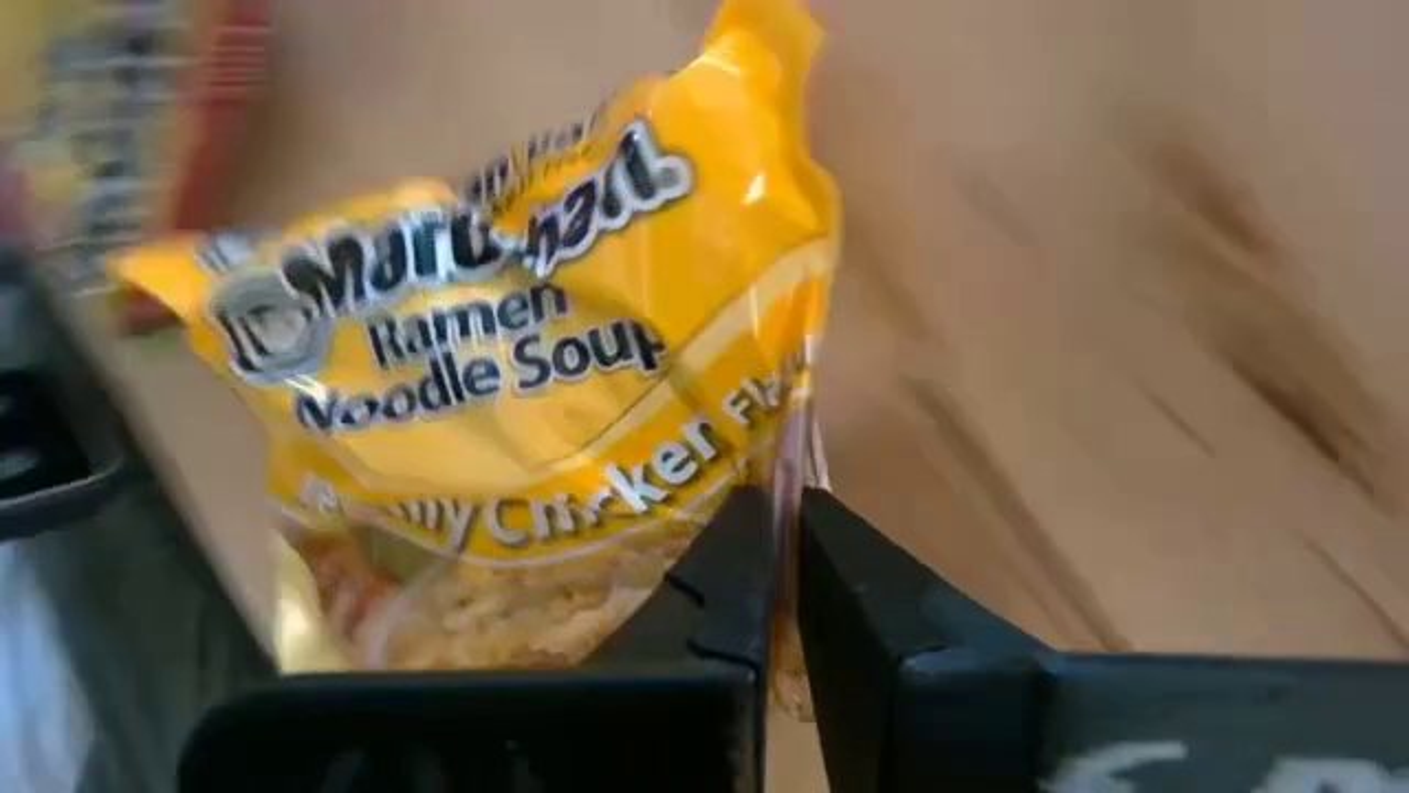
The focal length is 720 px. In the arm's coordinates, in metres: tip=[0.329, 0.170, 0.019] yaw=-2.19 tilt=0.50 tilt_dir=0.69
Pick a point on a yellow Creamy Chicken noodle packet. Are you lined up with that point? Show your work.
Yellow Creamy Chicken noodle packet: pixel (511, 344)
Where the gripper would land: (840, 470)
Gap right in the image ~ -0.042 m
Gap up in the image ~ 0.025 m
Image right, in the arm's axes = (cos(yaw), sin(yaw)) = (cos(-2.19), sin(-2.19)) = (-0.580, -0.814)
Image up, in the arm's axes = (-sin(yaw), cos(yaw)) = (0.814, -0.580)
Move = gap right * image right + gap up * image up = -0.042 * (-0.580, -0.814) + 0.025 * (0.814, -0.580) = (0.045, 0.020) m
New position = tip + move = (0.329, 0.170) + (0.045, 0.020) = (0.374, 0.190) m
Distance to move = sqrt(0.045**2 + 0.020**2) = 0.049 m
Lined up (within 0.02 m)? 0.049 >= 0.02, so no
